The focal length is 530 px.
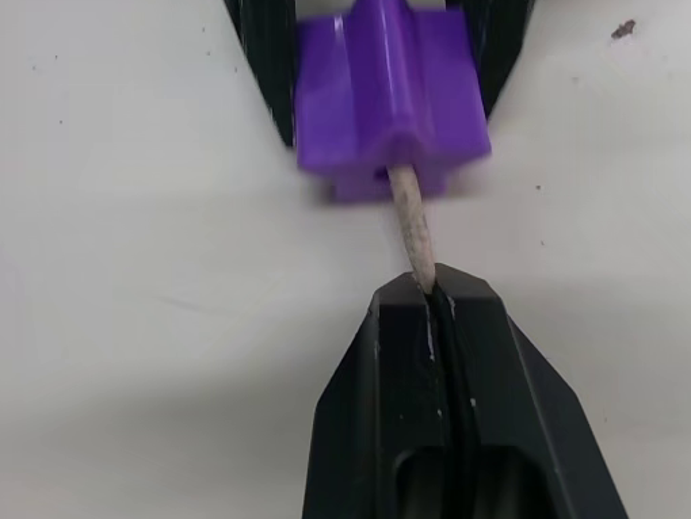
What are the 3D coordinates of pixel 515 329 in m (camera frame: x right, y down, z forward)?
(0.024, 0.010, 0.073)

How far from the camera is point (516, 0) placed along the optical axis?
3.44 inches

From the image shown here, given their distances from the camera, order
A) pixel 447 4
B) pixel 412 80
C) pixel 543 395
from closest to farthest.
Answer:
pixel 543 395, pixel 412 80, pixel 447 4

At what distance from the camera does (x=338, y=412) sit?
0.067 m

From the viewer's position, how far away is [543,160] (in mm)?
108

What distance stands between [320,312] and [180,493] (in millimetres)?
39

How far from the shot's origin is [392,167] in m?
0.091

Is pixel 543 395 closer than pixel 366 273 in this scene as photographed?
Yes

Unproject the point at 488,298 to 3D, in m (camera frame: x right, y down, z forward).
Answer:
(0.021, 0.006, 0.079)

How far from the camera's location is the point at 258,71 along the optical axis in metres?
0.091

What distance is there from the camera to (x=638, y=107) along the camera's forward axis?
112 millimetres

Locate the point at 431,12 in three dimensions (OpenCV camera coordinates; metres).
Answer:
(0.016, -0.045, 0.094)

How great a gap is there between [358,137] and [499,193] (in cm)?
3.5

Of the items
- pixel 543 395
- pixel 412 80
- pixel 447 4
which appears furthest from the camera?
pixel 447 4

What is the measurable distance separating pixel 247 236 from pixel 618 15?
0.322 ft

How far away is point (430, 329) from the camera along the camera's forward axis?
0.245 feet

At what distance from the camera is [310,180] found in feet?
0.357

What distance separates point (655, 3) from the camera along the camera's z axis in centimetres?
11.9

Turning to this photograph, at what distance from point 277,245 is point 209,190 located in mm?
18

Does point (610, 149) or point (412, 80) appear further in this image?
point (610, 149)

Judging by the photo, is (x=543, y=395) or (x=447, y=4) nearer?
(x=543, y=395)

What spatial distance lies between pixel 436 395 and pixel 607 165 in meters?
0.073
